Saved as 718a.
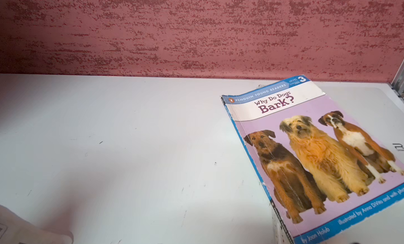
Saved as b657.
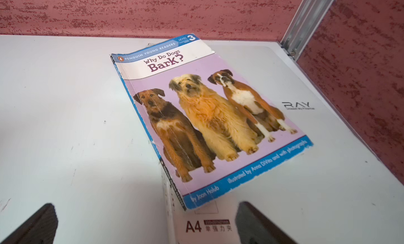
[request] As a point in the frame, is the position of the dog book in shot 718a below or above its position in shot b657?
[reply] below
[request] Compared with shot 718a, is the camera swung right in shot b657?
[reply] yes
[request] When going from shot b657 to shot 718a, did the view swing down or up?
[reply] up
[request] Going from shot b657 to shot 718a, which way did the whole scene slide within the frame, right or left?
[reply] right
